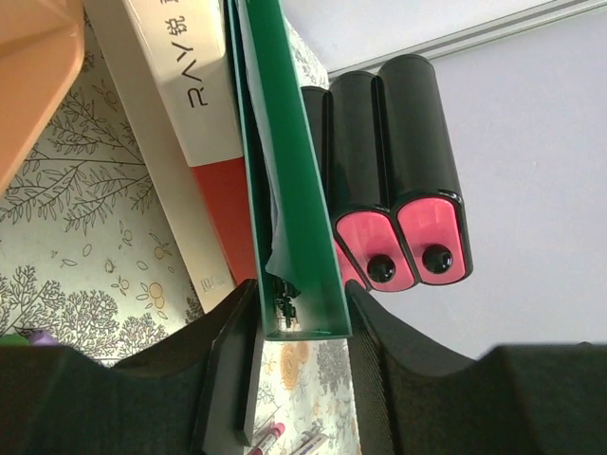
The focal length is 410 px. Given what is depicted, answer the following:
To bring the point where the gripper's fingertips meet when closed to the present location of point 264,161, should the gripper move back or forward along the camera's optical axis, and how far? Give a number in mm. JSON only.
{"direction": "back", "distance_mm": 38}

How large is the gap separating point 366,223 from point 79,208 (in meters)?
0.248

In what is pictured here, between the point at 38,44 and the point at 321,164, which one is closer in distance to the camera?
the point at 38,44

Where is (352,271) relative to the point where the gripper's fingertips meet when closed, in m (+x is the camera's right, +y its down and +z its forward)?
(0.057, 0.030, 0.319)

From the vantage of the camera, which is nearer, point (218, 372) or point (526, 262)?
point (218, 372)

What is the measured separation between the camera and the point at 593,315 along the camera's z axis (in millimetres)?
692

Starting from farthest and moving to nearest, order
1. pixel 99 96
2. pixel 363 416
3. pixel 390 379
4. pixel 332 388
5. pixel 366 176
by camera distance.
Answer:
pixel 332 388
pixel 366 176
pixel 99 96
pixel 363 416
pixel 390 379

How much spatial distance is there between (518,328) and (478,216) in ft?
0.706

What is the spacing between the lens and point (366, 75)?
1.523ft

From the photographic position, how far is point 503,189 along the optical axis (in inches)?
29.31

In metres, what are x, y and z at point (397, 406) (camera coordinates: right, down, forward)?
(0.015, 0.028, 0.062)

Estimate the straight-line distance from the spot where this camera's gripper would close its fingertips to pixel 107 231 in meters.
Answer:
0.128

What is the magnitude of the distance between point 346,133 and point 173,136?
300 mm

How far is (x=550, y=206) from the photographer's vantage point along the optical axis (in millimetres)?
718

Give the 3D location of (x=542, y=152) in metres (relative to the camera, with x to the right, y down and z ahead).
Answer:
(0.430, -0.135, 0.724)

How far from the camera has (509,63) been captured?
29.29 inches

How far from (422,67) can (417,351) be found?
42.3cm

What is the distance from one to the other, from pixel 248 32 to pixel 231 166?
54mm

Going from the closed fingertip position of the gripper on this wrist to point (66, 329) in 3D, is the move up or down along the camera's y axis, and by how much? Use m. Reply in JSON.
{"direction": "down", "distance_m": 0.027}

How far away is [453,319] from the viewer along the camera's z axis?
767 mm

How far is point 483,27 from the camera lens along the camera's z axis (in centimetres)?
73.7

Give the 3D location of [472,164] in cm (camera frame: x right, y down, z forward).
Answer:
(31.8, -11.8, 76.2)

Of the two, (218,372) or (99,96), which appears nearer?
(218,372)

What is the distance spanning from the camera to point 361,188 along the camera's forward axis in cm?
37.9

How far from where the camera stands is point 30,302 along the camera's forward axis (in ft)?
0.570

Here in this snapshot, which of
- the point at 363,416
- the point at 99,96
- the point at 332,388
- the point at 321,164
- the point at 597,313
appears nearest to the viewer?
the point at 363,416

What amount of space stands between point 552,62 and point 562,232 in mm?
306
